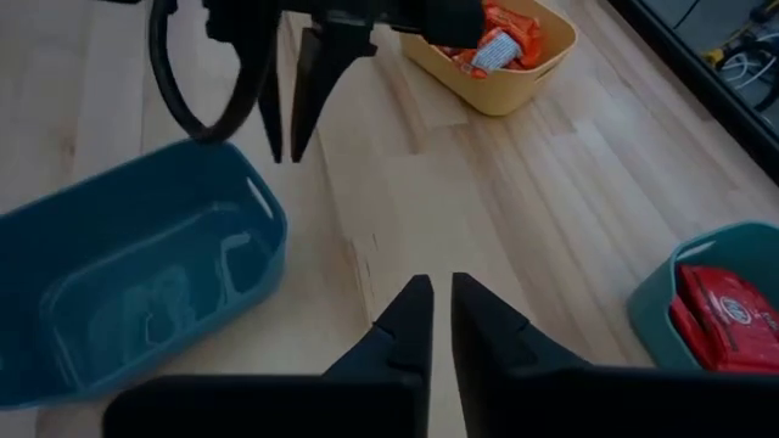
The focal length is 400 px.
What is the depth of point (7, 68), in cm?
33.8
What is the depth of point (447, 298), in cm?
9.7
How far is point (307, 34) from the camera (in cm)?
20.3
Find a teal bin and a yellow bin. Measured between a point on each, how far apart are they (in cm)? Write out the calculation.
Teal bin: pixel (141, 254), depth: about 26.1 cm
Yellow bin: pixel (499, 93), depth: about 33.2 cm
Gap in the image plane: about 28.7 cm
Depth gap = 33.2 - 26.1 = 7.1 cm
Distance = sqrt(gap in the image plane^2 + depth gap^2) = sqrt(28.7^2 + 7.1^2) = 29.6 cm
